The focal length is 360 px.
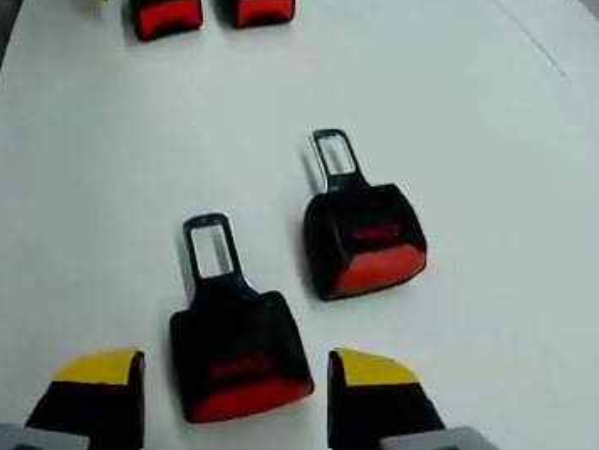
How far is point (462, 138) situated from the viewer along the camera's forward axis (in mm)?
243

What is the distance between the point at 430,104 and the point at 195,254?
0.206m

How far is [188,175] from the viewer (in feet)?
0.591

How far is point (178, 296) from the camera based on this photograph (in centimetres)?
15.1

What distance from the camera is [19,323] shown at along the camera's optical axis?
0.409ft

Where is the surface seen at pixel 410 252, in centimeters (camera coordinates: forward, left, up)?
(15.6, -5.1, -1.3)

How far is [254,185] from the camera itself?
186 millimetres

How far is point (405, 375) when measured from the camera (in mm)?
91

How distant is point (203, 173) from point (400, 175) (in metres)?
0.117

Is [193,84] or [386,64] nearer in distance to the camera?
[193,84]

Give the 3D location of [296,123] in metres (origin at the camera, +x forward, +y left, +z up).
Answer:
(0.212, 0.001, 0.062)

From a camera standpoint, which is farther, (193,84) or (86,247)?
(193,84)

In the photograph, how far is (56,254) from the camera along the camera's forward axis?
0.473 feet

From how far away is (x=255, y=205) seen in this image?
181 millimetres

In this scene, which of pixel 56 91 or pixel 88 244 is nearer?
pixel 88 244

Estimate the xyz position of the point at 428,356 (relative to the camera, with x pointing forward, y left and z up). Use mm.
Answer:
(165, -69, -66)

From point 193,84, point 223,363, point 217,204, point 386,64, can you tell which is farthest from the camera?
point 386,64

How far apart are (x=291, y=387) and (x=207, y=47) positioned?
0.743 ft

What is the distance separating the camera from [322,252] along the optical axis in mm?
156

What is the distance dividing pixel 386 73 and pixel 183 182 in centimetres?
18.1

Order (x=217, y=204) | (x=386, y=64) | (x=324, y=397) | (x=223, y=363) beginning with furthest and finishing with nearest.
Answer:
(x=386, y=64) → (x=217, y=204) → (x=324, y=397) → (x=223, y=363)

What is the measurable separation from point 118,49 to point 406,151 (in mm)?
218

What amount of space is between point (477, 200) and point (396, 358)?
120 mm
